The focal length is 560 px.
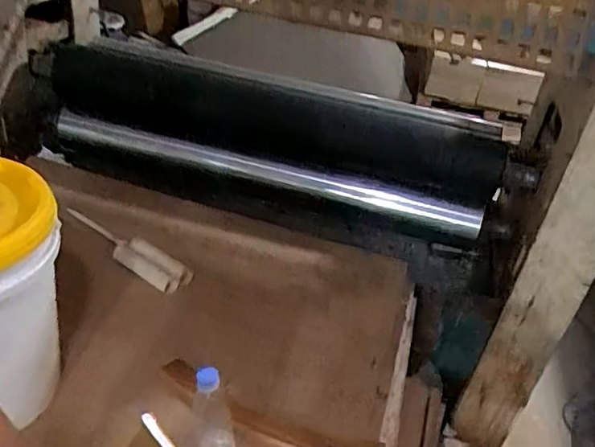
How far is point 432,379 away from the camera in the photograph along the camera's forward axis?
1.360 meters

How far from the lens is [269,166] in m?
1.734

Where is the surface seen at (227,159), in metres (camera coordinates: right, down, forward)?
(-0.223, -0.202, 1.771)

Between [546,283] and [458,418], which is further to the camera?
[458,418]

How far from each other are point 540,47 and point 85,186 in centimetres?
129.4

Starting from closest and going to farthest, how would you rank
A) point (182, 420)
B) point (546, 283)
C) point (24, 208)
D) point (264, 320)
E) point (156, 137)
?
point (24, 208) < point (182, 420) < point (264, 320) < point (546, 283) < point (156, 137)

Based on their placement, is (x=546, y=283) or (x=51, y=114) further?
(x=51, y=114)

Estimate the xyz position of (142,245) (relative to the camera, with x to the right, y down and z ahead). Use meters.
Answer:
(-0.369, 0.053, 1.334)

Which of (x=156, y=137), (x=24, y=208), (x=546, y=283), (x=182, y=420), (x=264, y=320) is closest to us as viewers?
(x=24, y=208)

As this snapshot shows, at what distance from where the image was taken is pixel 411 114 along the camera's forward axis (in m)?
1.693

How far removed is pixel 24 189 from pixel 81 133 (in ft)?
3.304

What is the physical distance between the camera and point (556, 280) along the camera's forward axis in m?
1.542

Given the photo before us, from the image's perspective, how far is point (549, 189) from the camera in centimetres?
150.3

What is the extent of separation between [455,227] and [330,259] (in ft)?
1.406

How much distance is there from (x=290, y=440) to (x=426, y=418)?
32.4cm

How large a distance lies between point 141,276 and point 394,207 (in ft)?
2.573

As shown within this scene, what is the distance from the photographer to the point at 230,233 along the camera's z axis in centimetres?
150.6

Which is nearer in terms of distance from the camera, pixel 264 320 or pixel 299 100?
pixel 264 320

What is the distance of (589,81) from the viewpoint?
52.03 inches

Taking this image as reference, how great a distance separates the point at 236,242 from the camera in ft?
4.884

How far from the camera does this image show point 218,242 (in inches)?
59.63

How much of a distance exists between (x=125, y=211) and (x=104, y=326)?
528 millimetres

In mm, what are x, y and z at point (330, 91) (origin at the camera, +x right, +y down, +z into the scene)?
(106, -419, 1771)
